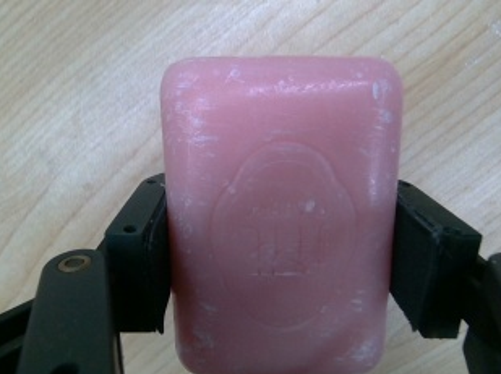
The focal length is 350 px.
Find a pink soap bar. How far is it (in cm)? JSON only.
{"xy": [282, 125], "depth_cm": 6.6}
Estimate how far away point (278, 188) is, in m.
0.068
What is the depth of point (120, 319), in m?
0.071
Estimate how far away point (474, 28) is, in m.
0.120
